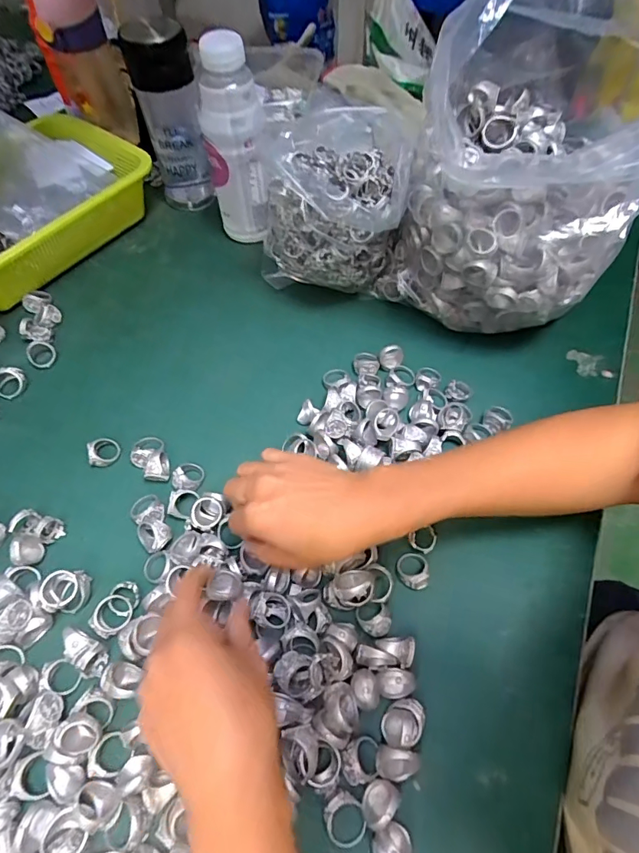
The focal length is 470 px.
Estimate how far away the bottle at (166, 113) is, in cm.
56.1
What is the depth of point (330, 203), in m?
0.42
